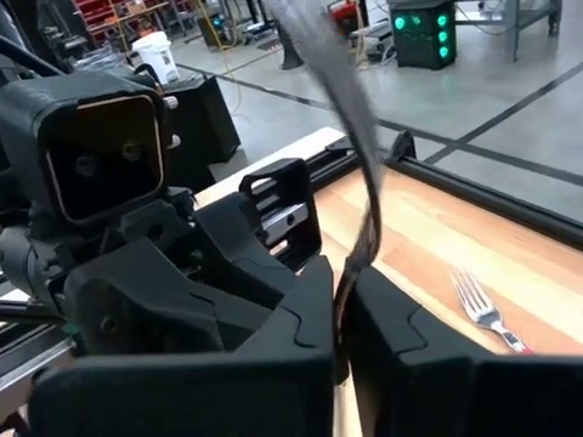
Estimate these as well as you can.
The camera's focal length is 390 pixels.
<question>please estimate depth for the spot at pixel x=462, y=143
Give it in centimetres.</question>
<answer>227.3 centimeters.</answer>
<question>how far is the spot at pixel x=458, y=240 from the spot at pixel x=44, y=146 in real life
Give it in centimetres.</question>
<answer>43.5 centimeters.</answer>
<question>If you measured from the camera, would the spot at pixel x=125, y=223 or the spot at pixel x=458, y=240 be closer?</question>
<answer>The spot at pixel x=125, y=223.</answer>
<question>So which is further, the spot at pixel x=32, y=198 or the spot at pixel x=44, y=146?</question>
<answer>The spot at pixel x=32, y=198.</answer>
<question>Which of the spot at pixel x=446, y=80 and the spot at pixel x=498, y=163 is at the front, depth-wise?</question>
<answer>The spot at pixel x=498, y=163.</answer>
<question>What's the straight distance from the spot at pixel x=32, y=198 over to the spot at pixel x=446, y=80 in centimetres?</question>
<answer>344.6 centimeters.</answer>
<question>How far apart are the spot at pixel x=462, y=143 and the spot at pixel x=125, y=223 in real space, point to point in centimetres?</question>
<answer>241.0 centimeters.</answer>
